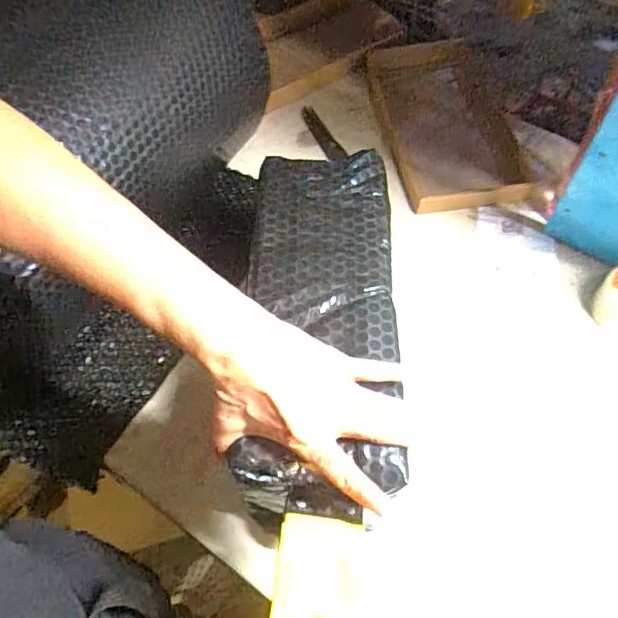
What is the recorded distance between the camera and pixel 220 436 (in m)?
0.361

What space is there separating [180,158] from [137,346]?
222 mm

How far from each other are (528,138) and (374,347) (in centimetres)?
56.7

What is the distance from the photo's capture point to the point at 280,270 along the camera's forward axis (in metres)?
0.449

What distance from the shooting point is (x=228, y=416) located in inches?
13.69

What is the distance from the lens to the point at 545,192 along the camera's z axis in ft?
2.413

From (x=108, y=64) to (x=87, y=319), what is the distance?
0.287 metres

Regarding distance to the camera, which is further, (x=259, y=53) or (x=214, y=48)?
(x=259, y=53)

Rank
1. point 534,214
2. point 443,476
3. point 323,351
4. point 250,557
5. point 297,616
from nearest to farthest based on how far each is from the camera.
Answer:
point 297,616 < point 323,351 < point 250,557 < point 443,476 < point 534,214

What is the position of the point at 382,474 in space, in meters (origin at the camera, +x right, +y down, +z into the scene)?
(0.051, 0.115, 0.356)

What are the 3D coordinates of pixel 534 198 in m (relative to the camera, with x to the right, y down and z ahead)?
(0.325, -0.159, 0.744)

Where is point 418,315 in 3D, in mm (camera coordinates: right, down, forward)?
(136, 8, 640)

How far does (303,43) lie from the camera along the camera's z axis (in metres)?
0.966

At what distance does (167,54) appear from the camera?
1.721 feet

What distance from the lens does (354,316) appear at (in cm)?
42.0

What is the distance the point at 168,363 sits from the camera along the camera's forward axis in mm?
597

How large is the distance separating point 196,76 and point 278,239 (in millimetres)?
224

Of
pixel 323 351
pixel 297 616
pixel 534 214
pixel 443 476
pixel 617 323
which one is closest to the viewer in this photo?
pixel 297 616

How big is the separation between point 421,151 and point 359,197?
344 mm

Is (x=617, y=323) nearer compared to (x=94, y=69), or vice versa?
(x=94, y=69)

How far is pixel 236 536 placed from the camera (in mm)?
489

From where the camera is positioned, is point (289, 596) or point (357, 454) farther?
point (357, 454)

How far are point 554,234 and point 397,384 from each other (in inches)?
17.09
